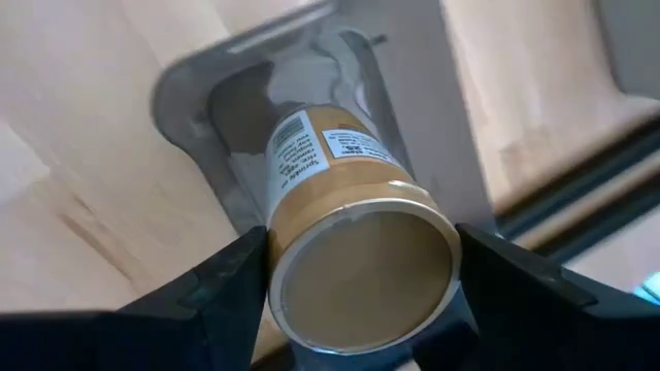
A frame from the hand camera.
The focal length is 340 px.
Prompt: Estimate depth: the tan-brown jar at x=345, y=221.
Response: Maybe 8.7 cm.

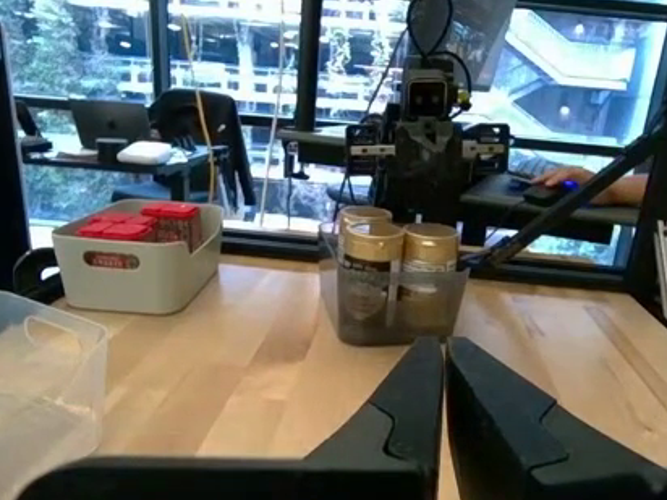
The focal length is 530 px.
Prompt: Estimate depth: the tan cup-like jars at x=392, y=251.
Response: Maybe 51.1 cm.

